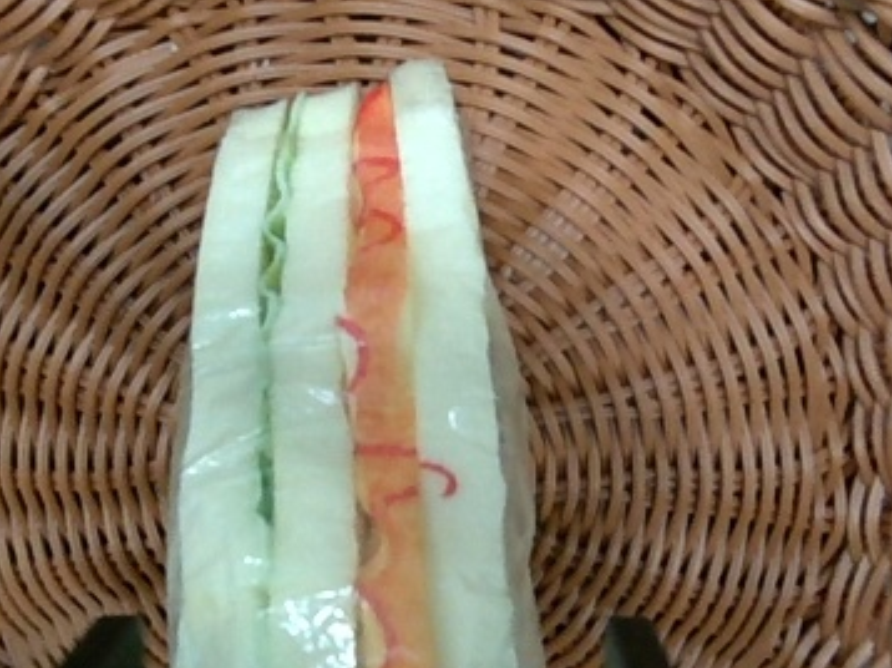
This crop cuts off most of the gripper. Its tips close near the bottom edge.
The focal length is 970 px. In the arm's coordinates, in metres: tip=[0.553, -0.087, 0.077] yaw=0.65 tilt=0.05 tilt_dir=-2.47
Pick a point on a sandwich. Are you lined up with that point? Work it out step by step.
Sandwich: pixel (355, 529)
Going straight down, the gripper lands at: (381, 649)
Offset right in the image ≈ 0.000 m
Offset up in the image ≈ 0.029 m
Image right, in the arm's axes = (cos(yaw), sin(yaw)) = (cos(0.65), sin(0.65)) = (0.796, 0.605)
Image up, in the arm's axes = (-sin(yaw), cos(yaw)) = (-0.605, 0.796)
Move = offset right × image right + offset up × image up = 0.000 × (0.796, 0.605) + 0.029 × (-0.605, 0.796) = (-0.018, 0.023) m
Target = tip + move = (0.553, -0.087) + (-0.018, 0.023) = (0.535, -0.064) m
Distance to move = √((-0.018)² + 0.023²) = 0.029 m
Lined up (within 0.02 m)? 0.029 ≥ 0.02, so no
